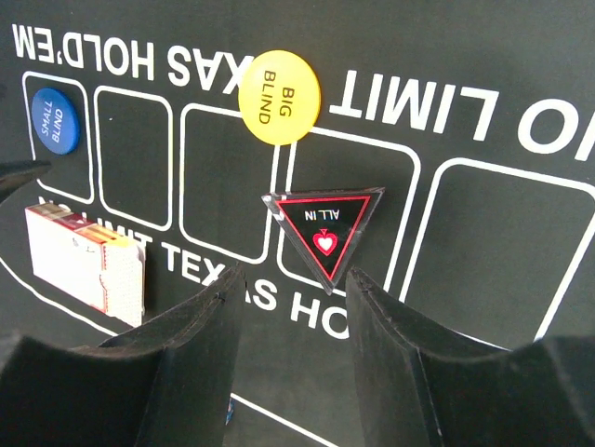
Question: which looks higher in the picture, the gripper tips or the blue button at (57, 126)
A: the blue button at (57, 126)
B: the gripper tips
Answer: A: the blue button at (57, 126)

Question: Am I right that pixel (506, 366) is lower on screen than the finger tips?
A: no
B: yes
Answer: B: yes

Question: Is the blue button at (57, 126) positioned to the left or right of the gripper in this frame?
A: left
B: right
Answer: A: left

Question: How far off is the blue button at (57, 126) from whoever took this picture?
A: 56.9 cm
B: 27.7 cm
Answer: B: 27.7 cm

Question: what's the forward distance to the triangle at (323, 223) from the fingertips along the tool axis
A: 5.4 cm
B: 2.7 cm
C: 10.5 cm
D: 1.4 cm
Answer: A: 5.4 cm

